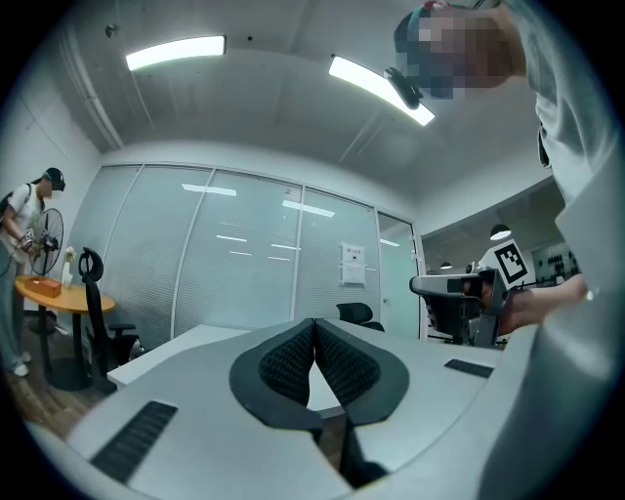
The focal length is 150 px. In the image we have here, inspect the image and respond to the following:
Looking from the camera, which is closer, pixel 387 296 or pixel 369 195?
pixel 387 296

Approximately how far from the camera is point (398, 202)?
2418 millimetres

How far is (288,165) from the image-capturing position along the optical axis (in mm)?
1853

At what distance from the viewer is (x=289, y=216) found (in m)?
1.671

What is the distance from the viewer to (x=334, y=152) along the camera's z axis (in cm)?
220.5

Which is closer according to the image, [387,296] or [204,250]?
[204,250]

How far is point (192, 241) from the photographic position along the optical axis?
127.2 centimetres

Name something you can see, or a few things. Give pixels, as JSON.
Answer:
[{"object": "person", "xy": [24, 229]}]

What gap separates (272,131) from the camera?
6.345 ft

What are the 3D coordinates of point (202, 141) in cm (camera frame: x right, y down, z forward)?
(-156.7, -155.9, 153.4)

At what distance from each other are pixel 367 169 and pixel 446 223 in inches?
64.57

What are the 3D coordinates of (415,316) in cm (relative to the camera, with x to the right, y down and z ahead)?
(167.9, 109.8, 196.0)

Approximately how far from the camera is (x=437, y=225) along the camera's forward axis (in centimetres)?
205.2

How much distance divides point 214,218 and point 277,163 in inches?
43.25

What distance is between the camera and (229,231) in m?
1.415

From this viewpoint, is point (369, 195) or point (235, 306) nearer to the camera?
point (235, 306)

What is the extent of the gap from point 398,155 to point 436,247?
2.085 m

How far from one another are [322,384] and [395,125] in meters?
3.367
